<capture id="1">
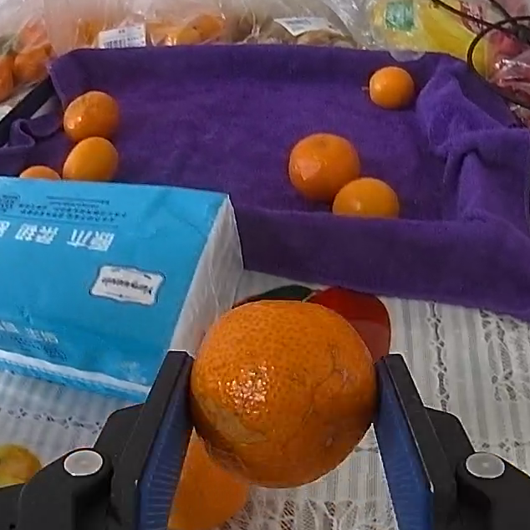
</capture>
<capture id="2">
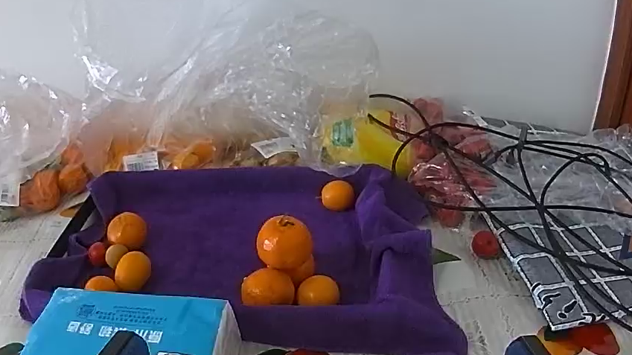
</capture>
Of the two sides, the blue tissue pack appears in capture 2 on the left.
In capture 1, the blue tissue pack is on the left.
